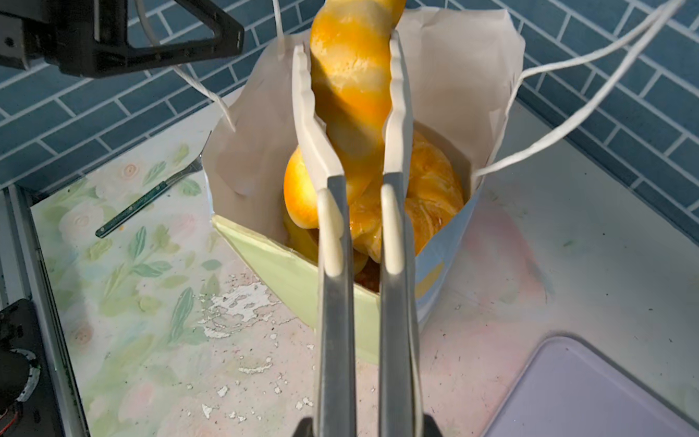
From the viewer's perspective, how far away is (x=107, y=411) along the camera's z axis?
0.416 metres

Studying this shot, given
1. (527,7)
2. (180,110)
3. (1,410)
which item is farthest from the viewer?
(180,110)

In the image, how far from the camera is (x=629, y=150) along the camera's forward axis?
0.454m

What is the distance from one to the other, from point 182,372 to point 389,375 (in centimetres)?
43.7

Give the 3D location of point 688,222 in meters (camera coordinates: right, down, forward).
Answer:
(0.433, 0.005, 0.435)

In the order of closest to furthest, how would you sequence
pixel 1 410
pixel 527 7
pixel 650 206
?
pixel 1 410, pixel 650 206, pixel 527 7

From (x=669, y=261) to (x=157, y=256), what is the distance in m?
0.668

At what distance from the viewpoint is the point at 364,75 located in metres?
0.155

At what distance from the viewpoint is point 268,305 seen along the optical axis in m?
0.451

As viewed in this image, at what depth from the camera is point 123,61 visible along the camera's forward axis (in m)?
0.180

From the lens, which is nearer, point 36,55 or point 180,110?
point 36,55

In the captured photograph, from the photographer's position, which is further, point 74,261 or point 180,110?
point 180,110

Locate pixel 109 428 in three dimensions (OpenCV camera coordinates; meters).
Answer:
(-0.276, 0.228, 0.407)

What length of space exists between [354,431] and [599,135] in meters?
0.559

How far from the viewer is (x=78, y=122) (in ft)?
1.930

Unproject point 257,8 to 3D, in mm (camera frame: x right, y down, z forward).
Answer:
(-153, -329, 613)

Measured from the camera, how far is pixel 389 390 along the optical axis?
0.228ft

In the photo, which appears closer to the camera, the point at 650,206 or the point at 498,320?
the point at 498,320

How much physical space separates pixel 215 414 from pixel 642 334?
49.4 cm

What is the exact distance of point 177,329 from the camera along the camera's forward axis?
0.452 metres

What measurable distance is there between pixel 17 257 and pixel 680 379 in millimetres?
862

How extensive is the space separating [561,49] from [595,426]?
434mm

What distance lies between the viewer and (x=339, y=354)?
7.4 cm
